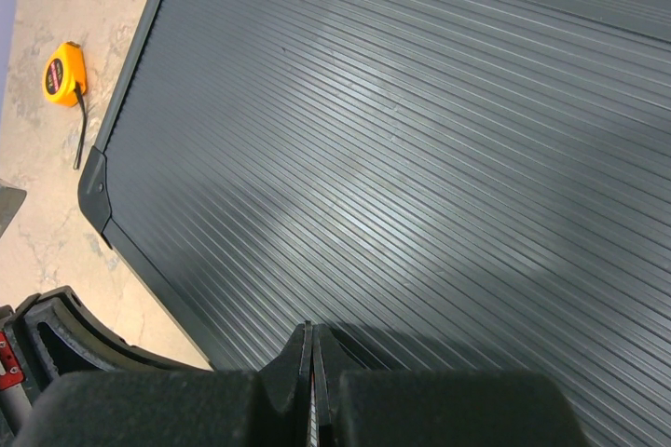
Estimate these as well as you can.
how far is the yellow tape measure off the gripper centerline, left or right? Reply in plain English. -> 10.5 inches to the left to line up with the yellow tape measure.
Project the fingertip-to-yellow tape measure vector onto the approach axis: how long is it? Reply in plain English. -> The yellow tape measure: 13.6 inches.
